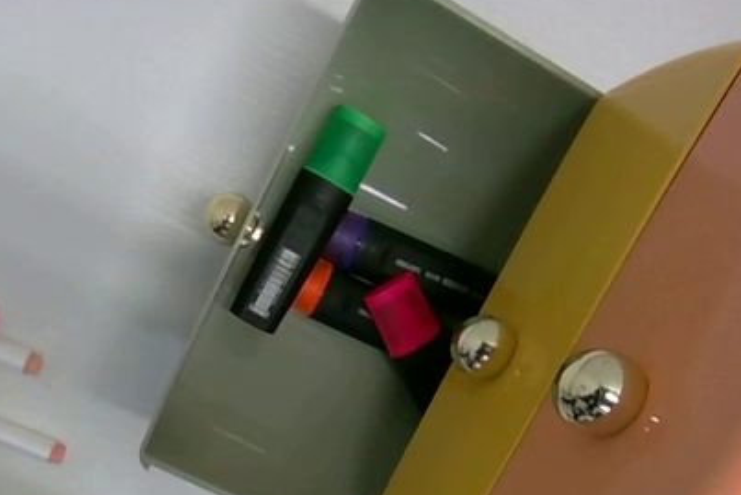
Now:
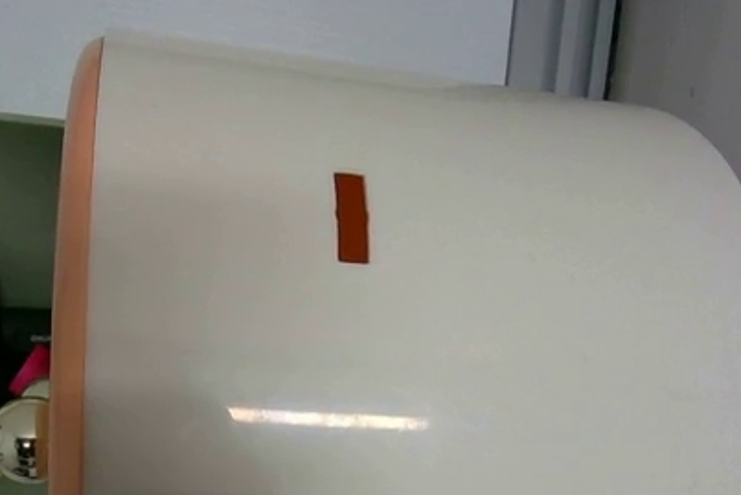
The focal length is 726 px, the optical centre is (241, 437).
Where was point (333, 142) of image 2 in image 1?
out of view
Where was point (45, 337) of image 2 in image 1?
[418, 269]
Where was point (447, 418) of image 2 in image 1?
out of view
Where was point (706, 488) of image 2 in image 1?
out of view
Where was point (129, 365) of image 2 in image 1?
out of view
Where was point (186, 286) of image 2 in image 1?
out of view
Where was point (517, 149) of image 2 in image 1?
out of view
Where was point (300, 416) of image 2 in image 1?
out of view
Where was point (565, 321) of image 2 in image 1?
out of view
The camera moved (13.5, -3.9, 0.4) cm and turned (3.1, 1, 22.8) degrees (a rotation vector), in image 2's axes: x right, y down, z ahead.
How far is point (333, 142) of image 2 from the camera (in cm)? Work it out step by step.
Same point in image 1: out of view, so can't triangulate
Depth ≈ 15.5 cm
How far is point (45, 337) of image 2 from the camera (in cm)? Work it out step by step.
Same point in image 1: (418, 269)
Lens distortion: small
Without the rotation = (418, 269) rotated by (-3.1, -1, -22.8) degrees = (333, 258)
Shift in x = 333 − 45 = 288 px
Pixels from centre = 333 − 241 = 92 px
Depth = (focal length × move right − pixels from centre × move ahead) ÷ shift = (726 × 13.5 − 92 × 0.4) ÷ 288 = (9801 − 36.8) ÷ 288 = 9764.2 ÷ 288 = 33.9 cm
